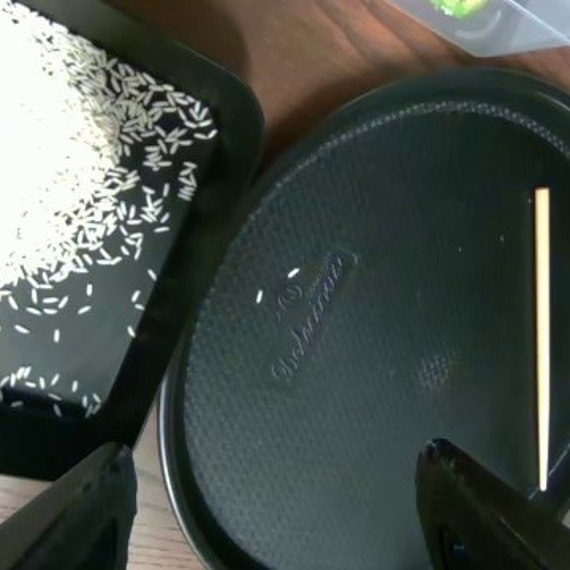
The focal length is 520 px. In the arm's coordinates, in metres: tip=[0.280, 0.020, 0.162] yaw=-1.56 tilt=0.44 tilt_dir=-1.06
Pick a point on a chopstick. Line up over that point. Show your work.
Chopstick: pixel (543, 262)
Where the gripper would land: (140, 275)
Offset right in the picture ≈ 0.263 m
Offset up in the picture ≈ -0.010 m (as if seen from straight overhead; perspective puts the point's pixel above the landing spot)
Picture right, in the arm's axes = (cos(yaw), sin(yaw)) = (cos(-1.56), sin(-1.56)) = (0.011, -1.000)
Picture up, in the arm's axes = (-sin(yaw), cos(yaw)) = (1.000, 0.011)
Move = offset right × picture right + offset up × picture up = 0.263 × (0.011, -1.000) + (-0.010) × (1.000, 0.011) = (-0.007, -0.263) m
Target = tip + move = (0.280, 0.020) + (-0.007, -0.263) = (0.273, -0.243) m
Distance to move = √((-0.007)² + (-0.263)²) = 0.263 m
Lined up to begin with (within 0.02 m)? 0.263 ≥ 0.02, so no
